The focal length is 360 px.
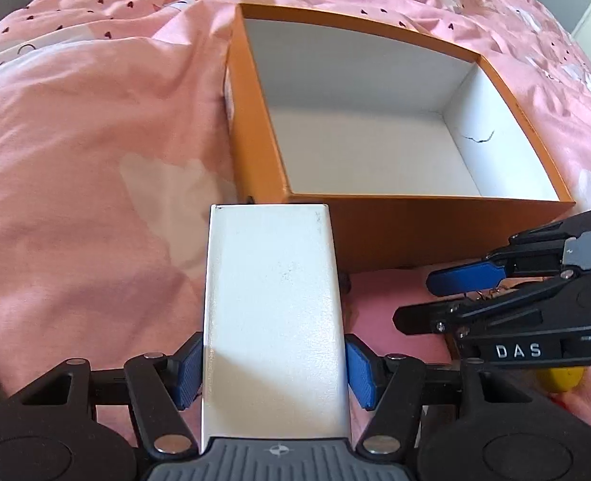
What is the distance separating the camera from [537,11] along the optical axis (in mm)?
912

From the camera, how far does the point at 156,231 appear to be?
22.6 centimetres

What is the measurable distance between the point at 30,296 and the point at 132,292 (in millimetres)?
61

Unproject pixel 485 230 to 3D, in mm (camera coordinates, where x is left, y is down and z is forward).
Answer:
(-162, -10, 272)

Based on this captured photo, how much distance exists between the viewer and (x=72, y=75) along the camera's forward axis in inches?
8.40

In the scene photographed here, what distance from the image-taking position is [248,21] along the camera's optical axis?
280 mm

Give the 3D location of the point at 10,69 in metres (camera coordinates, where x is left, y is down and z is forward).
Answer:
(0.235, -0.148, 0.200)

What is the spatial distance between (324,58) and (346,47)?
0.086 feet

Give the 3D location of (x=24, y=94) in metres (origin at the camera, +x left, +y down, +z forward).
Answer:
(0.181, -0.102, 0.173)

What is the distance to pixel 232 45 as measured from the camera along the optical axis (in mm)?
287

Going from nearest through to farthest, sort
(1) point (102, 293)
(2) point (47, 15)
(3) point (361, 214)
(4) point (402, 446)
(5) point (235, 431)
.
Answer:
1. (4) point (402, 446)
2. (5) point (235, 431)
3. (1) point (102, 293)
4. (3) point (361, 214)
5. (2) point (47, 15)

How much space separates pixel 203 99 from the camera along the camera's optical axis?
0.33 meters

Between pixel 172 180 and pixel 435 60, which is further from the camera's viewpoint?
pixel 435 60

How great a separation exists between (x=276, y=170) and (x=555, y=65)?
0.98m

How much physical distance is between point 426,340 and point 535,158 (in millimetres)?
230

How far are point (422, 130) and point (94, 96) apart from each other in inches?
14.55

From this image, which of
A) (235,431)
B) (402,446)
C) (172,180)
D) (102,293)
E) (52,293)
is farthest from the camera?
(172,180)

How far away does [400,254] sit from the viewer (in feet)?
0.92

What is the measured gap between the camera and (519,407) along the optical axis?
6.4 cm

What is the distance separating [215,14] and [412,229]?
372 mm

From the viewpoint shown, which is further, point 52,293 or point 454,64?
point 454,64

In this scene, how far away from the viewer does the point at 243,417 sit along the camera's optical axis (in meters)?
0.12

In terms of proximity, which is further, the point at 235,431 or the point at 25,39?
the point at 25,39
